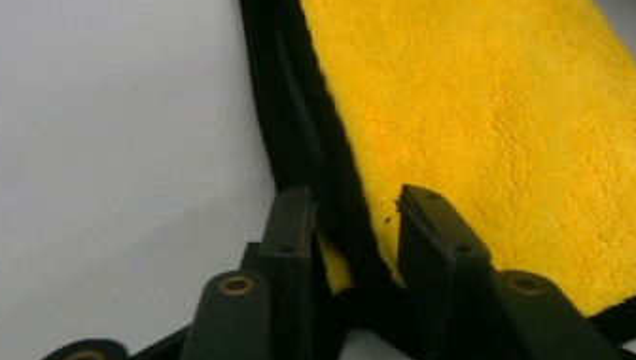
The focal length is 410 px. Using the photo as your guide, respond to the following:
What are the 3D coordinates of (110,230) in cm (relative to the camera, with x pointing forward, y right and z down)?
(12.1, -6.2, 1.5)

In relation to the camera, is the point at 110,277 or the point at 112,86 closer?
the point at 110,277

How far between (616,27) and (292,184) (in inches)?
7.83

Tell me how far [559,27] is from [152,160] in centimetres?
17.0

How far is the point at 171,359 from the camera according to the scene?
0.213 feet

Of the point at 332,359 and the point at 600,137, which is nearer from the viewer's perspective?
the point at 332,359

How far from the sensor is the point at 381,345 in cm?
9.8

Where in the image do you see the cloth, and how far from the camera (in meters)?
(500, 129), 0.141 meters

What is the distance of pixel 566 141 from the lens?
0.14m

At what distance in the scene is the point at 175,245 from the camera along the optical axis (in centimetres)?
12.2

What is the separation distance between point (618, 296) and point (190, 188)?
5.08 inches

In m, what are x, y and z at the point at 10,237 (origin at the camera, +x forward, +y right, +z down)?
(0.115, -0.088, 0.017)

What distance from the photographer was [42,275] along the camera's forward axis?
11.2cm

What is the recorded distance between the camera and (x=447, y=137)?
13.5cm

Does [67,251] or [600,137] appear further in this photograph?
[600,137]

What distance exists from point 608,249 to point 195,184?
5.00 inches

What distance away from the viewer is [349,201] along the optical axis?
11.2 cm

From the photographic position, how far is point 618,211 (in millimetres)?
130
